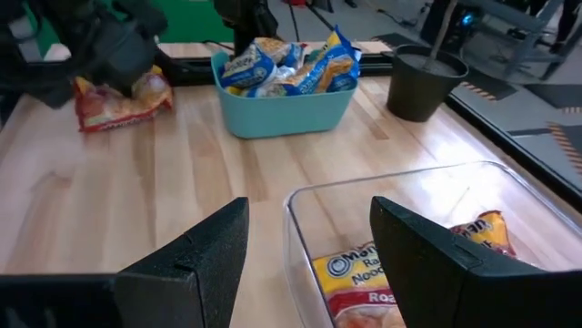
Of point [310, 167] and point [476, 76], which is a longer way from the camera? My answer is point [476, 76].
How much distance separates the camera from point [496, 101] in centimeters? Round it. Close to 238 cm.
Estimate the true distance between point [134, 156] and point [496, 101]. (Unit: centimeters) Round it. approx 278 cm
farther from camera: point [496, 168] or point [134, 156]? Point [496, 168].
